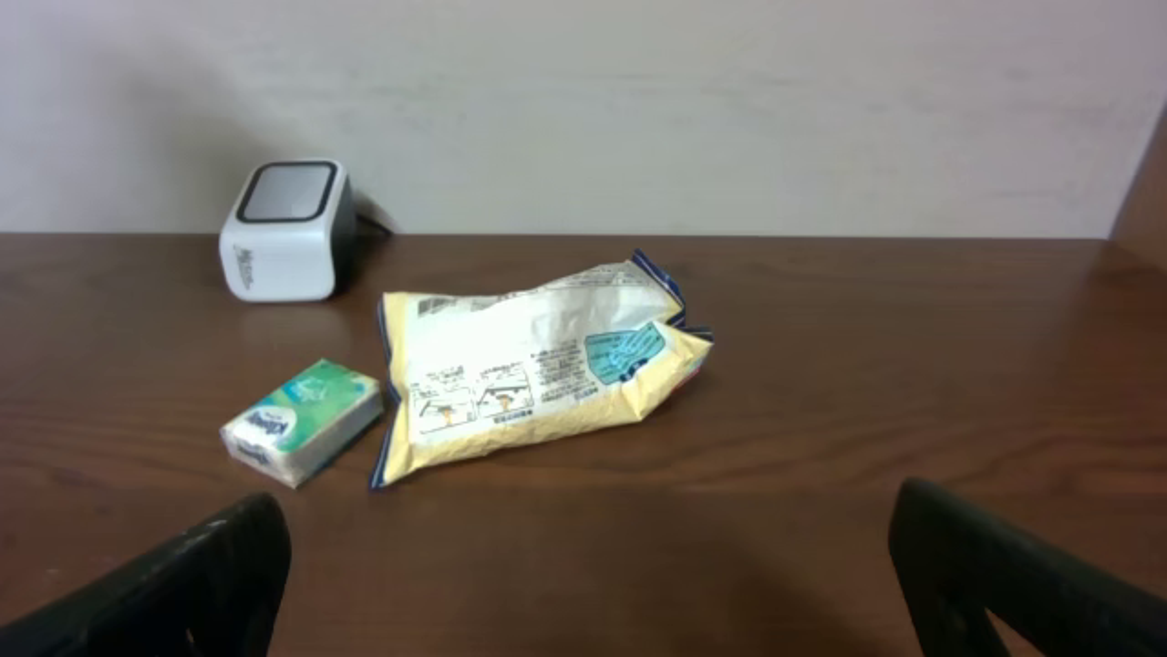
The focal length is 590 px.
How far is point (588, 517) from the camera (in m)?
0.30
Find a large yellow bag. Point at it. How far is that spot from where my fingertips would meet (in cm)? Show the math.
Where the fingertips would meet: pixel (576, 543), depth ≈ 9.5 cm
Large yellow bag: pixel (544, 364), depth ≈ 33.2 cm
Forward = object depth − fingertip depth = 33.2 − 9.5 = 23.7 cm
Right of the fingertips ≈ -1.9 cm
Down from the fingertips ≈ -1.4 cm
Total distance = √(forward² + right² + down²) = √(23.7² + (-1.9)² + (-1.4)²) = 23.8 cm
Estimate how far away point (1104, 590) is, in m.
0.06
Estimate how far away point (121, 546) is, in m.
0.28
